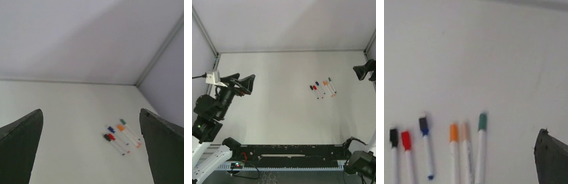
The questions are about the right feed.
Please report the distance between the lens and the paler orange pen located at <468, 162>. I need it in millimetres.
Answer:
505
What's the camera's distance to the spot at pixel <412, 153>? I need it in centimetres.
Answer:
52.7
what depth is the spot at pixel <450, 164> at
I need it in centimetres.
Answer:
50.9
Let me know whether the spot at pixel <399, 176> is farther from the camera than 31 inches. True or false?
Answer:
False.
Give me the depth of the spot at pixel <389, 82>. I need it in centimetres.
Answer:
60.2
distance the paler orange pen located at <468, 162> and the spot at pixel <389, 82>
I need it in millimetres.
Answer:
213
